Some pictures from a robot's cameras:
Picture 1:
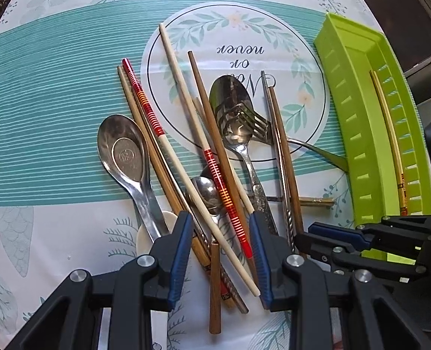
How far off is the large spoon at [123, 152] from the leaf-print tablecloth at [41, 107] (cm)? 10.5 cm
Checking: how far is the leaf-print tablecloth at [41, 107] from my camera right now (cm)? 16.9 cm
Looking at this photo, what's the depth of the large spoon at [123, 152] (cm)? 17.5 cm
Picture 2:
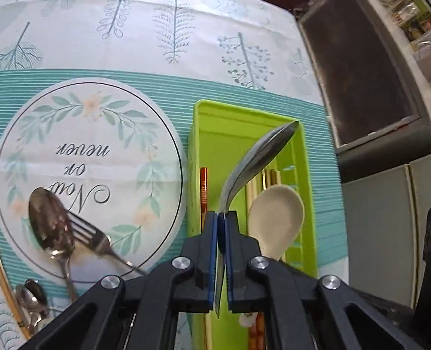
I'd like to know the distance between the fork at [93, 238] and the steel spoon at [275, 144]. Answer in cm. 16.3 cm
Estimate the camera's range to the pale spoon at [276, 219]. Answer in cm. 15.6 cm
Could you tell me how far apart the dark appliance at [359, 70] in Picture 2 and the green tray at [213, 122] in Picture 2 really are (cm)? 58.4 cm
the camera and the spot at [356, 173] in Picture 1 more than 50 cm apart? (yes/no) No
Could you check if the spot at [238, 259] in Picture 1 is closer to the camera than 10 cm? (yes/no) No
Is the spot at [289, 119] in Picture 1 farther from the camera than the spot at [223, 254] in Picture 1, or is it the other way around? The spot at [289, 119] in Picture 1
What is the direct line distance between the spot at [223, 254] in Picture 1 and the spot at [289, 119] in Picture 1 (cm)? 14.1 cm
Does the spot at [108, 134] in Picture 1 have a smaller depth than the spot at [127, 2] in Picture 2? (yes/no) Yes
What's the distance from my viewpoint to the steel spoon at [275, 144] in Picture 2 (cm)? 13.6 cm
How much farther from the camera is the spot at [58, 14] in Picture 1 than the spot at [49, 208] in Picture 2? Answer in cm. 3.7 cm
